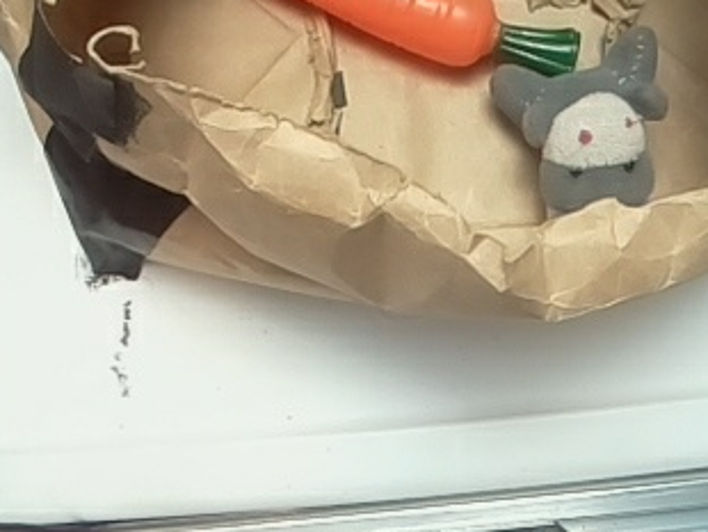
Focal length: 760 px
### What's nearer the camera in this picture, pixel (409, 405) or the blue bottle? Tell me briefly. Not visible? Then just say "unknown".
unknown

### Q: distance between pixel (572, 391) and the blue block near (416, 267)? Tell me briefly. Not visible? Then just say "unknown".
unknown

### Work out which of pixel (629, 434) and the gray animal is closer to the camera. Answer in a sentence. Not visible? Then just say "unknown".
Of the gray animal and pixel (629, 434), the one nearer the lens is the gray animal.

